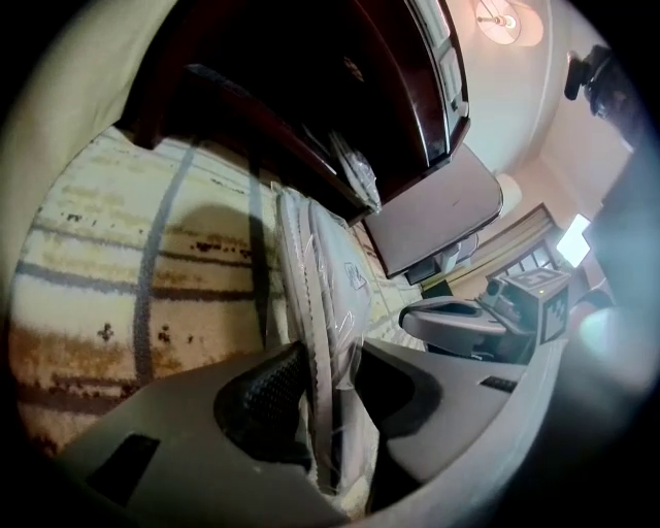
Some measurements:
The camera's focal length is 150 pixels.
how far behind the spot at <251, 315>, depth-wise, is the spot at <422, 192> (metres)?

0.471

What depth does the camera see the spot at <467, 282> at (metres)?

1.758

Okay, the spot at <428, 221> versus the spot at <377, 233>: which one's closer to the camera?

spot at <428, 221>

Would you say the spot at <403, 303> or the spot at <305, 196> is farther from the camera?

spot at <403, 303>

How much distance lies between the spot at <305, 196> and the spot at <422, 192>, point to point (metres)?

0.570

